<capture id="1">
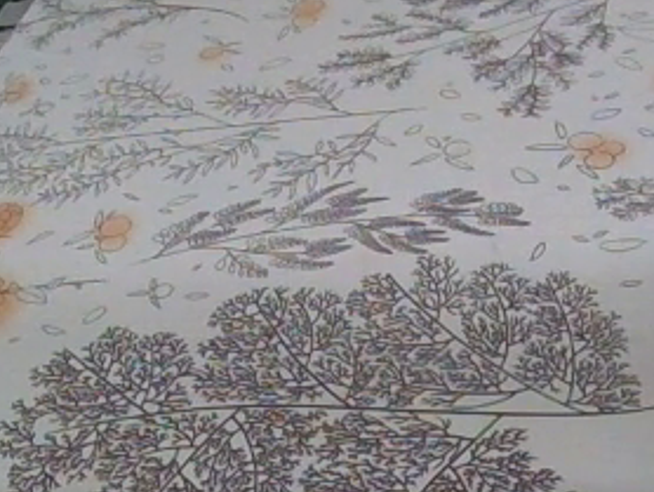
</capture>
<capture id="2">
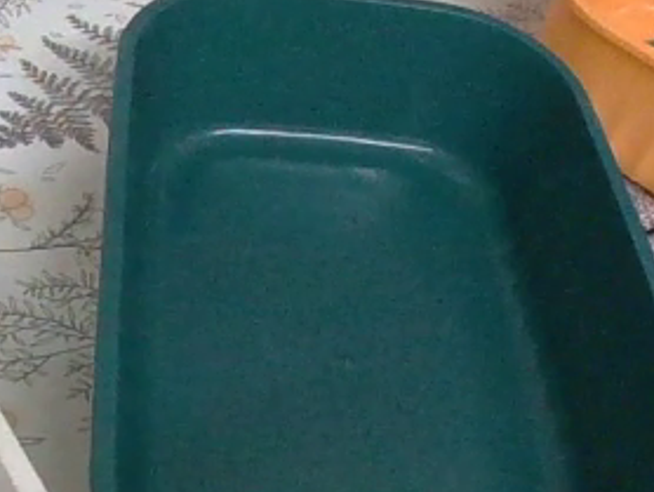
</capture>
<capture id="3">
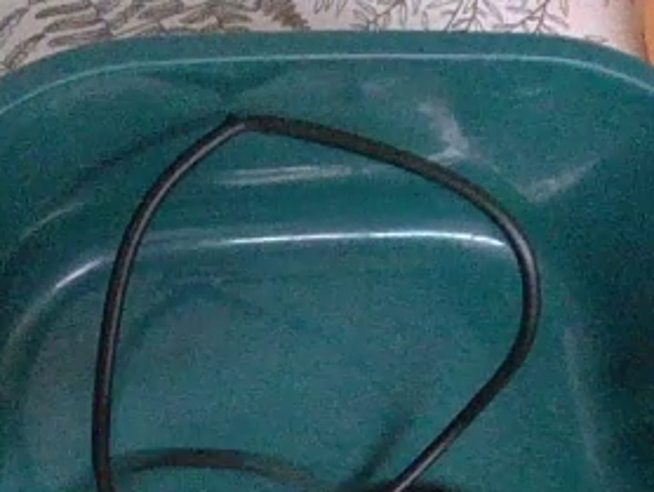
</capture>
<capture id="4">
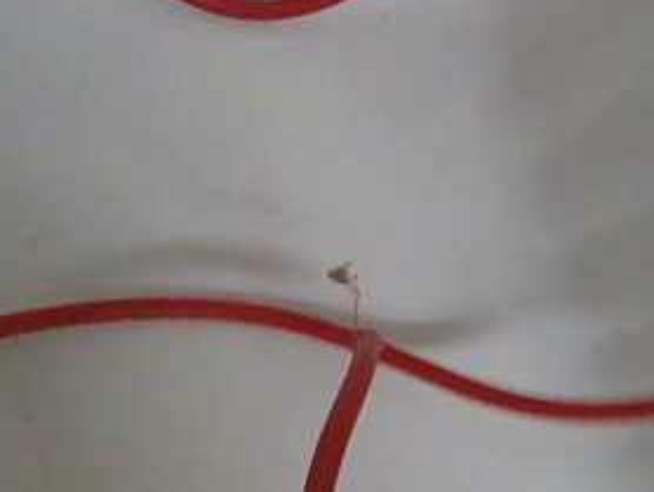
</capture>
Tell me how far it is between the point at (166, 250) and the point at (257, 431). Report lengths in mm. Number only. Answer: 30
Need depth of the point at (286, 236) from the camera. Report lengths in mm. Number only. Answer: 141
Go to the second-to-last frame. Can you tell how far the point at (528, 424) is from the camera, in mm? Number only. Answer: 211
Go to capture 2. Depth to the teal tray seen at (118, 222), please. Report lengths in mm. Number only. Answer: 248
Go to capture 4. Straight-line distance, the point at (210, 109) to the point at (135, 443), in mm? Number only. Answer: 52
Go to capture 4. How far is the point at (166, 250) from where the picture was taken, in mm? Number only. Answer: 136
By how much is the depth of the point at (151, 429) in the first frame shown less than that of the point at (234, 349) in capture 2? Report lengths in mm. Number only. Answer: 86
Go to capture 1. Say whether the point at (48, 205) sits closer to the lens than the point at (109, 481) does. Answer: Nope
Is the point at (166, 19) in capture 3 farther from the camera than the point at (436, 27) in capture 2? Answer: Nope
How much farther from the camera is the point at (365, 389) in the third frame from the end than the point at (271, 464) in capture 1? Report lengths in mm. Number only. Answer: 99
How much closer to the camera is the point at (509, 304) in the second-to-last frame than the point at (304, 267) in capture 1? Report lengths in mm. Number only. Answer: 35
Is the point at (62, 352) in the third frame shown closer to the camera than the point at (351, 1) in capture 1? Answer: Yep
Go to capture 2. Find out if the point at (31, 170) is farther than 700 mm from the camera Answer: Nope
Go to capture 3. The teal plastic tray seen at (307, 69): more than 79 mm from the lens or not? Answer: Yep
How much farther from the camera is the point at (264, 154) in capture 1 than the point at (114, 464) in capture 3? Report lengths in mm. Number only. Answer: 110
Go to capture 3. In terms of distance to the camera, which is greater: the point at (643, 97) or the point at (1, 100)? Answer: point at (643, 97)
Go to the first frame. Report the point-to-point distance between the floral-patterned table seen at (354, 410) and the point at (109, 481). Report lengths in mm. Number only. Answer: 60
